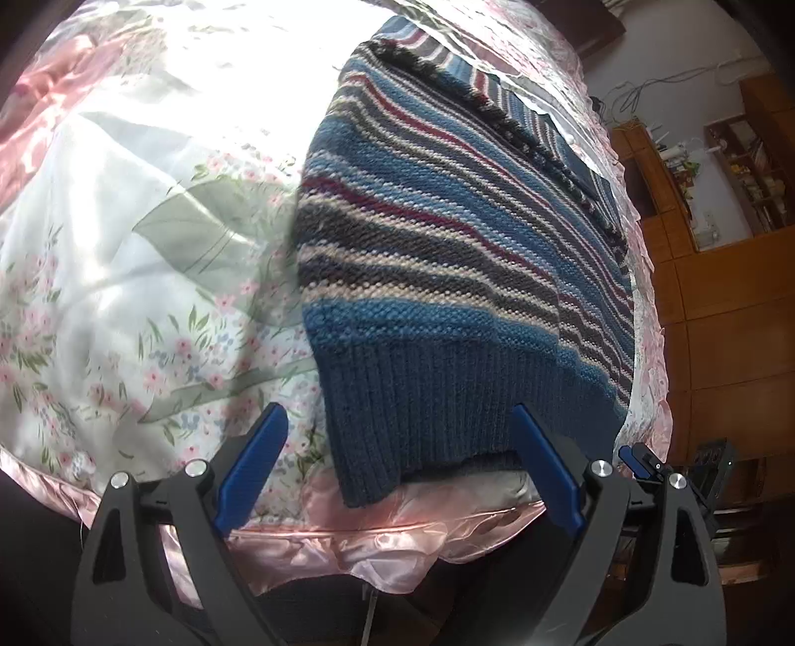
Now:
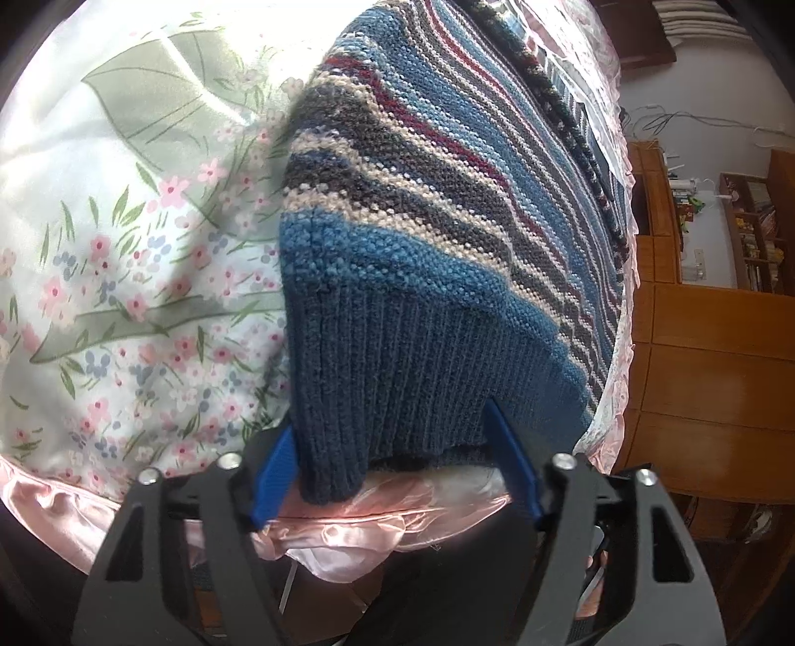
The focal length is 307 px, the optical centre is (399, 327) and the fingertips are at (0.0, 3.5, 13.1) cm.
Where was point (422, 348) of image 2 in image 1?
[426, 379]
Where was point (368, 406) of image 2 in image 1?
[391, 429]
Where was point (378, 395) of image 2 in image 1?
[399, 420]
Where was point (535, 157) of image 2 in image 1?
[502, 192]
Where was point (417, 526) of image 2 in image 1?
[464, 533]
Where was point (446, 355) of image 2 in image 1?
[448, 381]
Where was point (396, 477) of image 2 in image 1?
[432, 487]
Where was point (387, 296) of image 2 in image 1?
[390, 346]
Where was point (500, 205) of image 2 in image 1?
[469, 251]
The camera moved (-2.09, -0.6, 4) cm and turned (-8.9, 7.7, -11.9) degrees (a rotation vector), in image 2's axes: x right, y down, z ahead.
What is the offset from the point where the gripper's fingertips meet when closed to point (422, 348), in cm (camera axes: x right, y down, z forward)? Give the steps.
In image 1: (426, 379)
Lens distortion: small
Corrected for the turn = (426, 379) rotated by (8.9, -7.7, 11.9) degrees = (379, 331)
Shift in x = 379 - 422 = -43 px
Pixels from centre = 379 - 399 = -20 px
Depth = (focal length * move right - pixels from centre * move ahead) / shift = (307 * (-2.09) - (-20) * 4) / (-43) = (-641.63 - (-80)) / (-43) = -561.63 / (-43) = 13.1 cm
Right of the camera = (x - centre x) * depth / focal length = (422 - 399) * 13.1 / 307 = 1.0 cm
Down from the camera = (y - centre y) * depth / focal length = (348 - 327) * 13.1 / 307 = 0.9 cm
From the fingertips = (right, down, depth) - fingertips = (1.0, 0.9, 13.1) - (0.0, 3.5, 13.1) = (1.0, -2.6, 0.0) cm
Between the fingers? no
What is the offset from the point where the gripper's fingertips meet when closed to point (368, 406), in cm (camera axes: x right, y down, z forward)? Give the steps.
In image 1: (391, 429)
Lens distortion: too large to triangulate
Estimated depth: about 11.2 cm
Right of the camera = (x - centre x) * depth / focal length = (368 - 399) * 11.2 / 307 = -1.1 cm
Down from the camera = (y - centre y) * depth / focal length = (406 - 327) * 11.2 / 307 = 2.9 cm
From the fingertips = (right, down, depth) - fingertips = (-1.1, 2.9, 11.2) - (0.0, 3.5, 13.1) = (-1.1, -0.6, -1.9) cm
Between the fingers? yes
